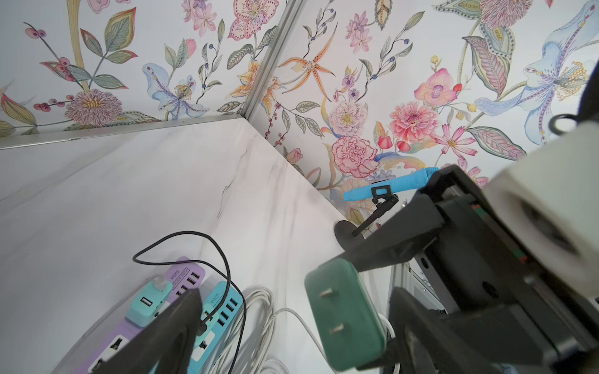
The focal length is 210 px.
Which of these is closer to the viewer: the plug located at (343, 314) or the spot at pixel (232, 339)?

The plug located at (343, 314)

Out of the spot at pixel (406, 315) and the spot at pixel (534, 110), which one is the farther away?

The spot at pixel (534, 110)

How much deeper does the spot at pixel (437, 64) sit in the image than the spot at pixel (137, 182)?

0.143 m

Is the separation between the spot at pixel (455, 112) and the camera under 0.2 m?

No

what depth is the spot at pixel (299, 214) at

0.592 m

